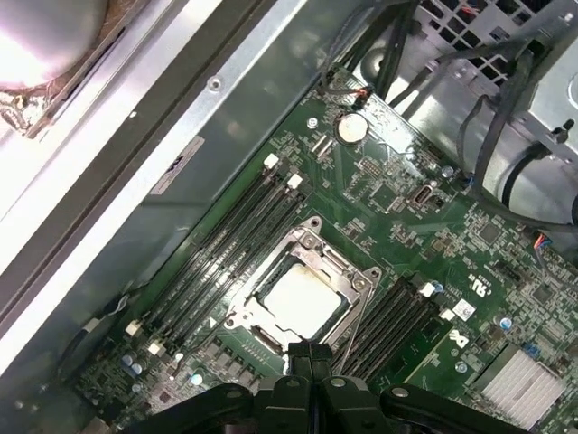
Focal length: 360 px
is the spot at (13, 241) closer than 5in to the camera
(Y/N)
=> N.
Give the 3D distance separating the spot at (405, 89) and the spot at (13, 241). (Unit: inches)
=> Roughly 13.1in.
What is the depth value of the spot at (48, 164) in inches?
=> Roughly 11.1in.
